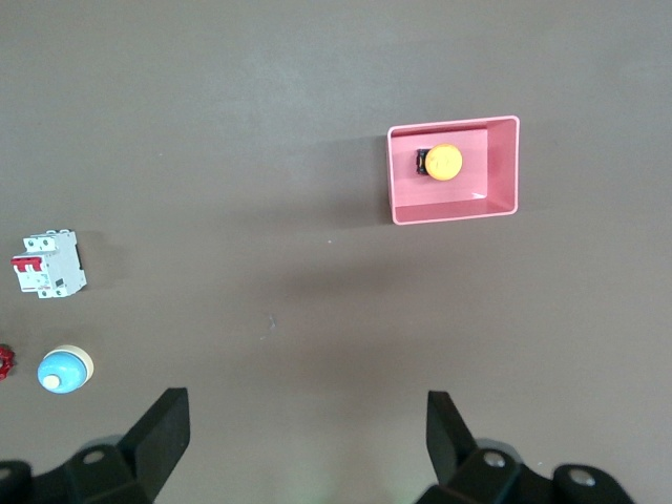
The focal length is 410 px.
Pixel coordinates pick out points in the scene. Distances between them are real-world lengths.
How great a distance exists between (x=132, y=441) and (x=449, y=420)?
0.307ft

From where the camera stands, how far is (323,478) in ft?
2.102

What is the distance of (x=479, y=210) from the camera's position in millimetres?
485

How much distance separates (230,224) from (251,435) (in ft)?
1.071

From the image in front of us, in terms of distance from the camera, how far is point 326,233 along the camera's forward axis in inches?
21.10

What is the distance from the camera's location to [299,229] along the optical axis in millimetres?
533

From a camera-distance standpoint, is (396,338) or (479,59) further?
(396,338)

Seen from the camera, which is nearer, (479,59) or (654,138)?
(479,59)

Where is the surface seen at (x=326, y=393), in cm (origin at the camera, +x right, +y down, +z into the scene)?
(-1.9, 20.6, 60.0)

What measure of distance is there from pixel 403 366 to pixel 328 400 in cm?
12.3

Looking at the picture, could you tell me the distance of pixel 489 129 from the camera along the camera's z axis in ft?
1.641

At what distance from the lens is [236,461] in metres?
0.627

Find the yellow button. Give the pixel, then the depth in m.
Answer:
(443, 162), 0.434 m

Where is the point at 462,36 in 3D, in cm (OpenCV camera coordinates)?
(14.7, -25.8, 47.9)

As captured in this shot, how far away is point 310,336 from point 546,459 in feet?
1.427

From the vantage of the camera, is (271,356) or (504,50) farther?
(271,356)

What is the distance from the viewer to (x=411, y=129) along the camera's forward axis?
0.465 metres

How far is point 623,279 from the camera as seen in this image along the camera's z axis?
56.7cm
